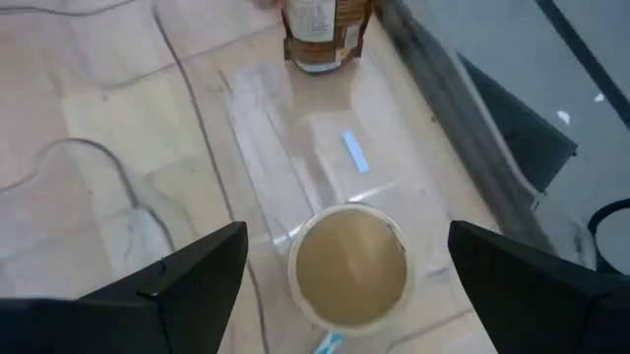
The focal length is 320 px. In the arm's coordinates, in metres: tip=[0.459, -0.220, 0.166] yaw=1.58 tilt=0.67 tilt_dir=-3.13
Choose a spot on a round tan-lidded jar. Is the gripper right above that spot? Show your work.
Round tan-lidded jar: at (350, 268)
Going straight down, the gripper lands at: (338, 245)
Gap right in the image: about 0.006 m
Gap up in the image: about -0.010 m
Image right, in the arm's axes = (cos(yaw), sin(yaw)) = (cos(1.58), sin(1.58)) = (-0.009, 1.000)
Image up, in the arm's axes = (-sin(yaw), cos(yaw)) = (-1.000, -0.009)
Move = gap right * image right + gap up * image up = 0.006 * (-0.009, 1.000) + (-0.010) * (-1.000, -0.009) = (0.010, 0.006) m
Target = tip + move = (0.459, -0.220) + (0.010, 0.006) = (0.469, -0.214) m
Length of the move = sqrt(0.010^2 + 0.006^2) = 0.012 m
Lined up (within 0.02 m)? 0.012 < 0.02, so yes
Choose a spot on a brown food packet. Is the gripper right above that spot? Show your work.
Brown food packet: at (325, 23)
Going straight down, the gripper lands at: (338, 245)
Gap right in the image: about -0.004 m
Gap up in the image: about 0.168 m
Image right, in the arm's axes = (cos(yaw), sin(yaw)) = (cos(1.58), sin(1.58)) = (-0.009, 1.000)
Image up, in the arm's axes = (-sin(yaw), cos(yaw)) = (-1.000, -0.009)
Move = gap right * image right + gap up * image up = -0.004 * (-0.009, 1.000) + 0.168 * (-1.000, -0.009) = (-0.168, -0.006) m
Target = tip + move = (0.459, -0.220) + (-0.168, -0.006) = (0.291, -0.226) m
Length of the move = sqrt((-0.168)^2 + (-0.006)^2) = 0.168 m
Lined up (within 0.02 m)? 0.168 >= 0.02, so no
